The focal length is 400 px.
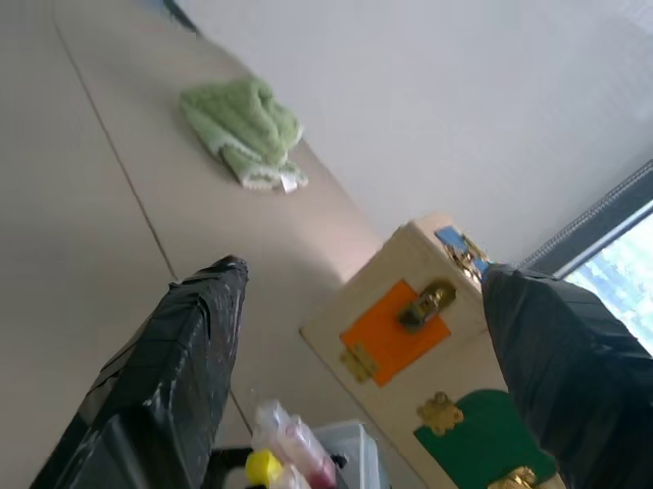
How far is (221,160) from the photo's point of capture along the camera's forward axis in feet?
1.47

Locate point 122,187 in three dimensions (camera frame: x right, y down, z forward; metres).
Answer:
(-0.153, -0.044, 0.308)

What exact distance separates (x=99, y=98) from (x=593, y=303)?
1.379 ft

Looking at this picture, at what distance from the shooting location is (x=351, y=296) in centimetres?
30.4

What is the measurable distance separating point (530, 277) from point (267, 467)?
100mm

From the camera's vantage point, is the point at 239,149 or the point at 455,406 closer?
the point at 455,406

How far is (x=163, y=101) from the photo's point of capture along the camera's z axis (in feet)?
1.49

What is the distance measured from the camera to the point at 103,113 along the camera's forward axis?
1.178 feet

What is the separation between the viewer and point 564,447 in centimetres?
6.9

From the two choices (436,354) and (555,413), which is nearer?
(555,413)

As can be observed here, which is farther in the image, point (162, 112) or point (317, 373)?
point (162, 112)

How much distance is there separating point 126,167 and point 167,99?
178mm

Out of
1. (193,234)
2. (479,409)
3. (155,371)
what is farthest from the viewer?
(193,234)

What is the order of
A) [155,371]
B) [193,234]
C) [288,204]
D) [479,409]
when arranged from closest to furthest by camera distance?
1. [155,371]
2. [479,409]
3. [193,234]
4. [288,204]

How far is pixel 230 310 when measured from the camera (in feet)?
0.29

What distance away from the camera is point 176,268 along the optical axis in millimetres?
286

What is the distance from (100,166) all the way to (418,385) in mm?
290

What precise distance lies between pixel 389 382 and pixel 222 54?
2.185 feet

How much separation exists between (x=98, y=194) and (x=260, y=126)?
191 millimetres

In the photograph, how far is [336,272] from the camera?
44.7 cm

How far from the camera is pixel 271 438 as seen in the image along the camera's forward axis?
13.9 cm

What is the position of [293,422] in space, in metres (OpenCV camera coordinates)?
(-0.010, 0.064, 0.145)

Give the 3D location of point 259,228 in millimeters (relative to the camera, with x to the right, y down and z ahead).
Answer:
(-62, -16, 407)
